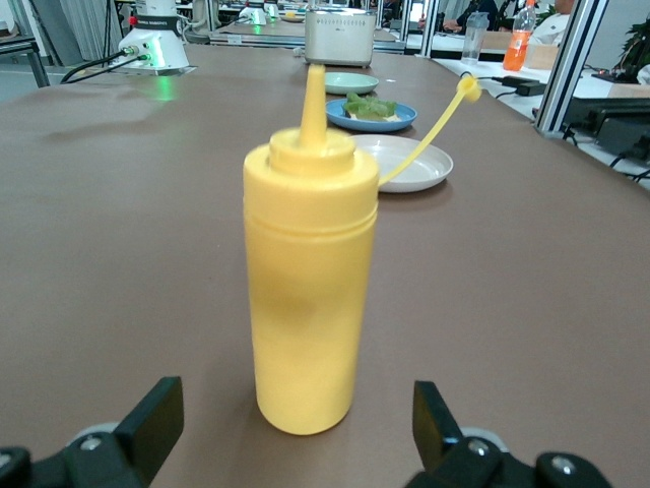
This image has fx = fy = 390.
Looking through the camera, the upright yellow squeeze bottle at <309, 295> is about 18 centimeters away.
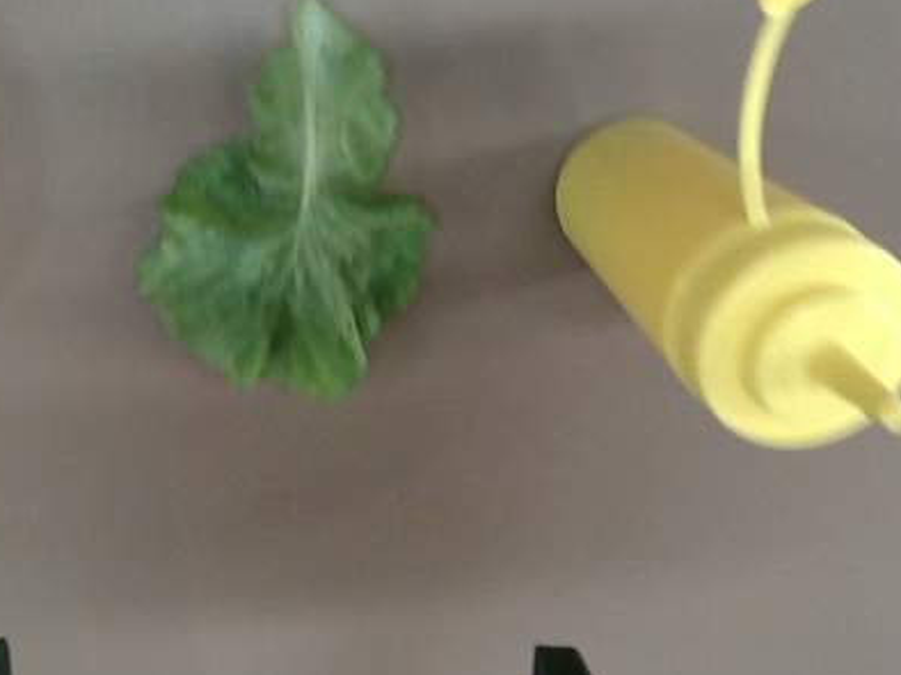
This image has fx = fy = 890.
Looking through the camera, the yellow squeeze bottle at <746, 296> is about 23 centimeters away.
